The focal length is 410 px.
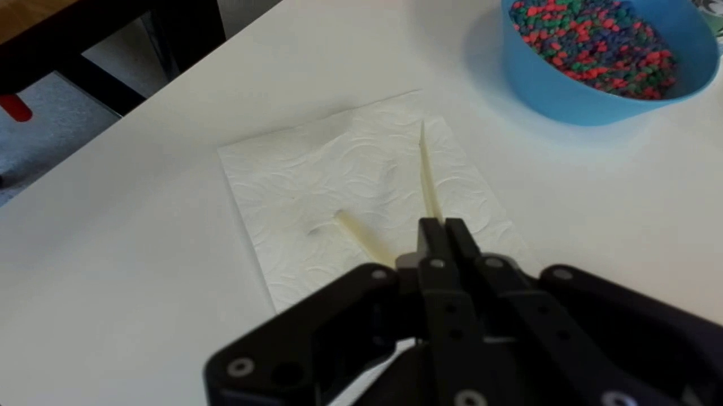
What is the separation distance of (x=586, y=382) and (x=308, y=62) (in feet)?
1.109

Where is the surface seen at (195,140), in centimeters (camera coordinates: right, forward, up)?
(-12.8, 31.4, 4.8)

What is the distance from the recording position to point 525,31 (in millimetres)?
350

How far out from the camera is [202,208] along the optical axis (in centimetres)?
28.8

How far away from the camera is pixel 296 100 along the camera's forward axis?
0.340 metres

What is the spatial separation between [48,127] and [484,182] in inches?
47.87

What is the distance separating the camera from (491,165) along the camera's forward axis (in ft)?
1.080

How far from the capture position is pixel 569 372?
76mm

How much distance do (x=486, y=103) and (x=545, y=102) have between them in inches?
1.89

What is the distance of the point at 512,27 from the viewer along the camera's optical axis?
12.30 inches

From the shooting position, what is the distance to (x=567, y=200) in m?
0.321

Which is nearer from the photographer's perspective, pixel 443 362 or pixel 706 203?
pixel 443 362

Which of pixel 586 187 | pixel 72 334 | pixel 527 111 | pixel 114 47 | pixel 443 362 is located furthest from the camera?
pixel 114 47

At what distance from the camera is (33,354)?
0.237 m

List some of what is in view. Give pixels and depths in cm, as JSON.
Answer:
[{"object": "napkin", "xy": [293, 192], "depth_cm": 29.9}]

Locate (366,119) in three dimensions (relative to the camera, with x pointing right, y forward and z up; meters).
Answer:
(0.001, 0.338, 0.069)

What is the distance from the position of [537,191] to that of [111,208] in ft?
1.013

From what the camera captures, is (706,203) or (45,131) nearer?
(706,203)
